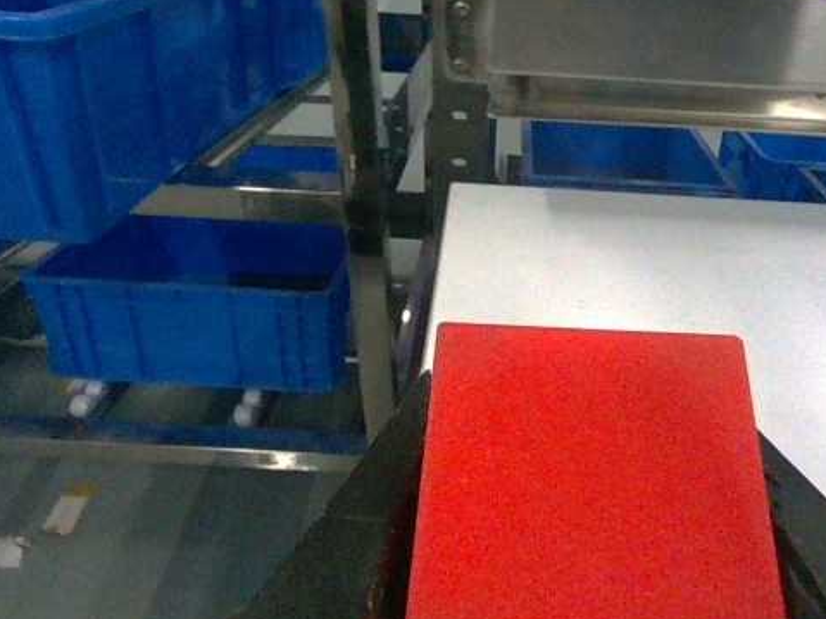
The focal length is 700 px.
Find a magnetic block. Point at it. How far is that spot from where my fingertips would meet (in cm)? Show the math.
Where the fingertips would meet: at (562, 400), depth ≈ 10.1 cm
Magnetic block: at (592, 487), depth ≈ 6.9 cm
Ahead = object depth − fingertip depth = 6.9 − 10.1 = -3.2 cm
Right of the fingertips ≈ 0.0 cm
Down from the fingertips ≈ 0.1 cm
Total distance = √(ahead² + right² + down²) = √((-3.2)² + 0.0² + 0.1²) = 3.2 cm
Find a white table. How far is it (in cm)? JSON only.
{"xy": [764, 281], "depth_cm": 47.3}
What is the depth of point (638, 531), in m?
0.067
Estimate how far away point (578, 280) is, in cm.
46.6
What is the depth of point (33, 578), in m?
1.017
